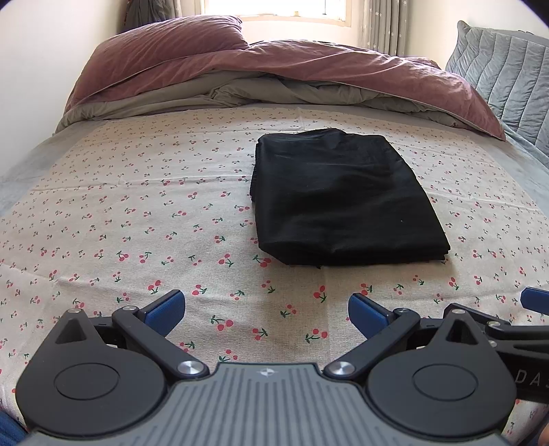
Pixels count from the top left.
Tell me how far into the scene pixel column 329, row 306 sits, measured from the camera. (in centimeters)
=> 20.5
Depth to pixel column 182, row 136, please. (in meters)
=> 0.478
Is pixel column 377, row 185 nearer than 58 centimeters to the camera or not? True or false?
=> true
